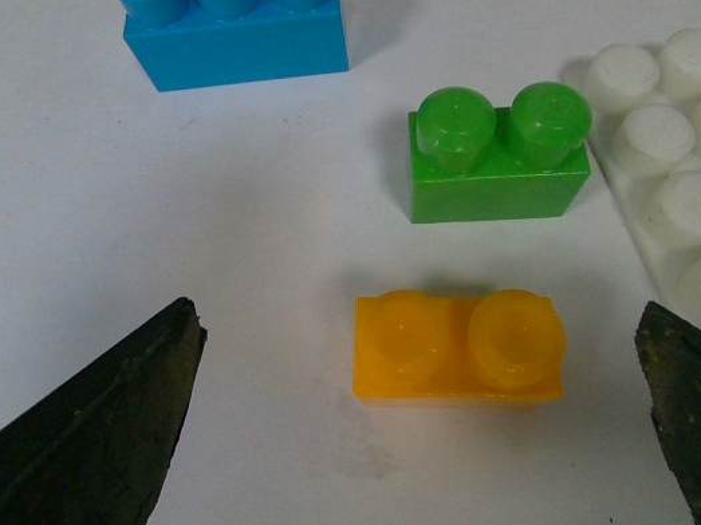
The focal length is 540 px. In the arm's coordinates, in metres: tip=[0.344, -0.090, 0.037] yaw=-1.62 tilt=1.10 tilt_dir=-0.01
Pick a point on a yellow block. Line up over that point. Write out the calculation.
Yellow block: pixel (460, 347)
Going straight down, the gripper lands at: (411, 405)
Gap right in the image ≈ 0.015 m
Gap up in the image ≈ 0.014 m
Image right, in the arm's axes = (cos(yaw), sin(yaw)) = (cos(-1.62), sin(-1.62)) = (-0.049, -0.999)
Image up, in the arm's axes = (-sin(yaw), cos(yaw)) = (0.999, -0.049)
Move = gap right × image right + gap up × image up = 0.015 × (-0.049, -0.999) + 0.014 × (0.999, -0.049) = (0.013, -0.016) m
Target = tip + move = (0.344, -0.090) + (0.013, -0.016) = (0.357, -0.106) m
Length of the move = √(0.013² + (-0.016)²) = 0.021 m
Already lined up (within 0.02 m)? 0.021 ≥ 0.02, so no
